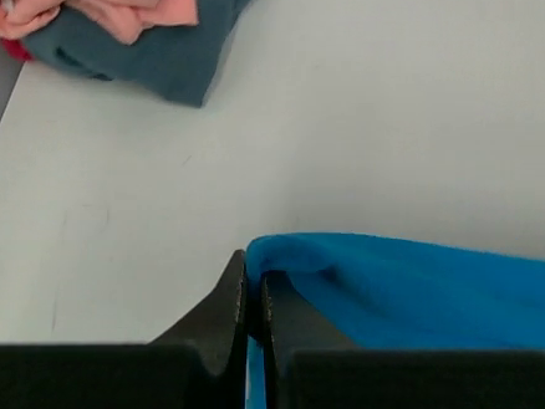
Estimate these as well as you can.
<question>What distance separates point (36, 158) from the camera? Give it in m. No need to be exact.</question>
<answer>0.46m from the camera.</answer>
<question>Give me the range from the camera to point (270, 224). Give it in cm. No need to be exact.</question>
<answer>Approximately 40cm.</answer>
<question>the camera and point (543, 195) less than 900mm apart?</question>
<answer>Yes</answer>
